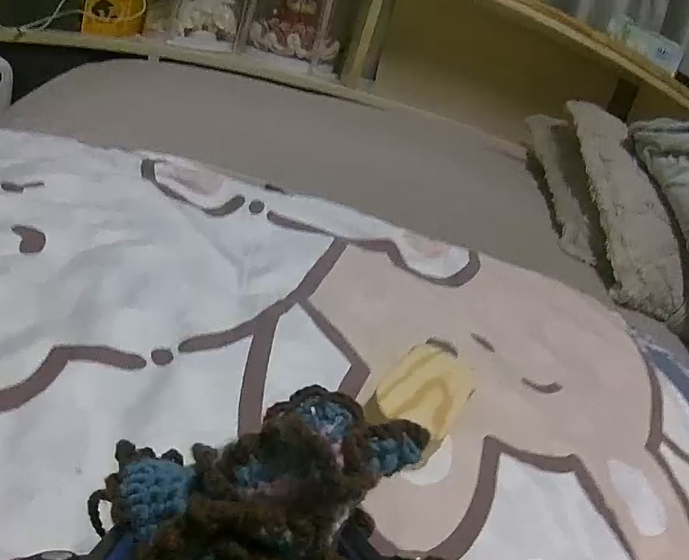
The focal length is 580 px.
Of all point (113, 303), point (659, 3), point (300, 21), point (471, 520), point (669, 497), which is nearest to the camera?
point (471, 520)

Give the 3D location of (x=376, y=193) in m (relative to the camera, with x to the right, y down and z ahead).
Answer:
(0.037, -0.098, 0.648)

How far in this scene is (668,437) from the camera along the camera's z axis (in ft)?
1.293

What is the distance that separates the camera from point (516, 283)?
1.691ft

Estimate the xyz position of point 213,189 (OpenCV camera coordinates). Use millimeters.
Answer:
(-106, -77, 471)

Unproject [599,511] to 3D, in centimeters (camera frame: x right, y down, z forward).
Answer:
(15.7, 12.7, 30.2)

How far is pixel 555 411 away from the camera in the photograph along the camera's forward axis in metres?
0.375

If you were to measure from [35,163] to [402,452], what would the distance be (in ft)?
1.325

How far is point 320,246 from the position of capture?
0.449m

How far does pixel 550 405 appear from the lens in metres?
0.379

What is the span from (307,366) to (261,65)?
797 millimetres

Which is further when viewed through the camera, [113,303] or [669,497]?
[669,497]

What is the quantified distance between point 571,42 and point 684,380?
0.777m

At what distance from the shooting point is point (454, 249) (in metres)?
0.522

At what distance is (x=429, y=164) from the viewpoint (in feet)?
2.712

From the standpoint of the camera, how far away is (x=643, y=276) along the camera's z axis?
706 mm

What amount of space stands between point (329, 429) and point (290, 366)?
189 millimetres

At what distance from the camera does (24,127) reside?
0.515 meters

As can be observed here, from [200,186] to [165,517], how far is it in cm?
38.1

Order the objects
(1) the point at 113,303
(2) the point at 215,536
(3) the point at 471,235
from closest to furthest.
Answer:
(2) the point at 215,536 < (1) the point at 113,303 < (3) the point at 471,235

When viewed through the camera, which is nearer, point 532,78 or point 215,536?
point 215,536

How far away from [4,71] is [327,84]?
1.832 ft

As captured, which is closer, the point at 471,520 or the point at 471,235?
the point at 471,520
